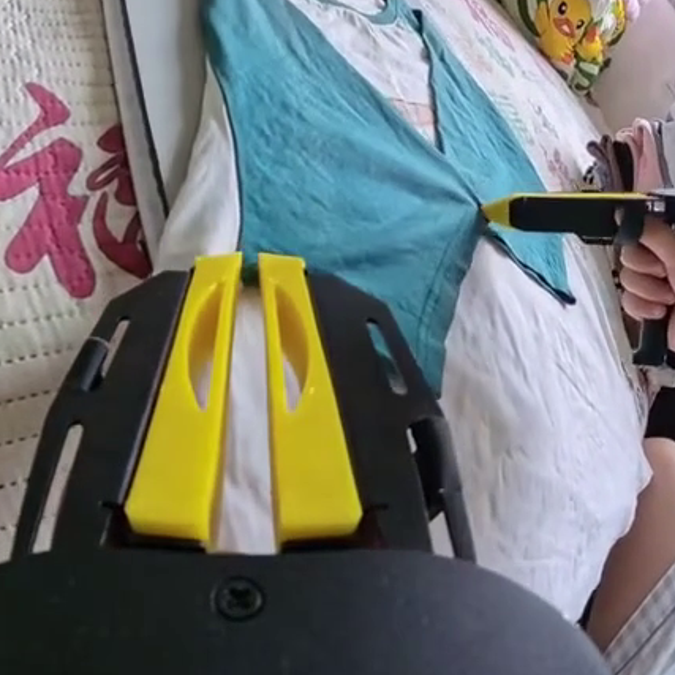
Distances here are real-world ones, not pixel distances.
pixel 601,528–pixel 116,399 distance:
41.8 cm.
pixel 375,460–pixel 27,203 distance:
17.0 cm.
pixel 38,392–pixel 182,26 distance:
22.0 cm.
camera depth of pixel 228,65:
20.8 cm.
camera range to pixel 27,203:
14.8 cm.
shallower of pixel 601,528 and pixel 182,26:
Pixel 182,26.
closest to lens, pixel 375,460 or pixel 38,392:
Pixel 375,460.
